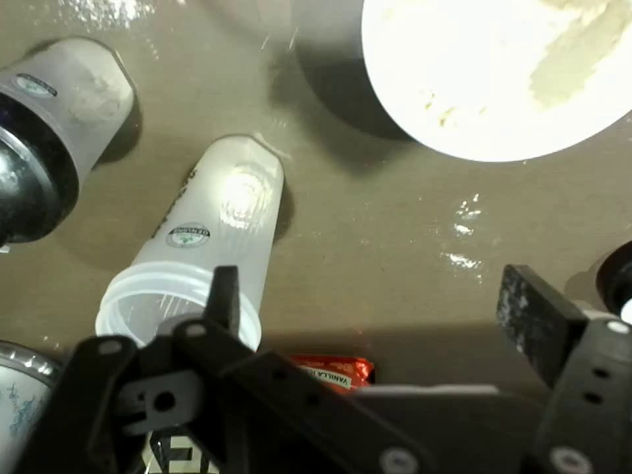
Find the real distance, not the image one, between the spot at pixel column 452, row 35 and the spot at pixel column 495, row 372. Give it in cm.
39.0cm

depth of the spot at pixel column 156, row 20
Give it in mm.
335mm

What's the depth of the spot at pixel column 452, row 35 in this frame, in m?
0.276m

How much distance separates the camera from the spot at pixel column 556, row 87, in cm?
28.7cm

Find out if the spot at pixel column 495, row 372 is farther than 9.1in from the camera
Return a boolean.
True

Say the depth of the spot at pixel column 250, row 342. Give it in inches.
10.2in

